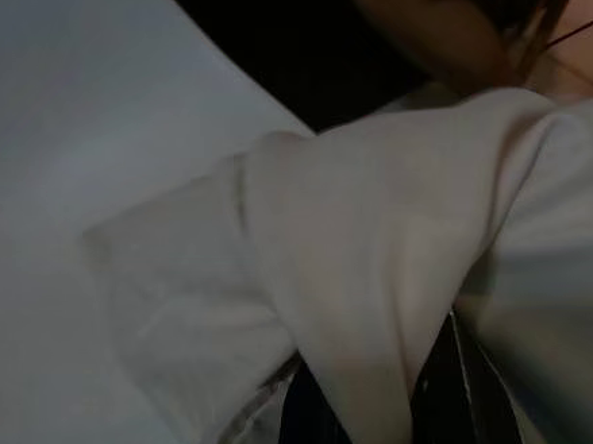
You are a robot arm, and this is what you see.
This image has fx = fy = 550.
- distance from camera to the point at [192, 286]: 0.12 meters
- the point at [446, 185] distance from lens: 0.09 meters
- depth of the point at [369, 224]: 0.08 meters
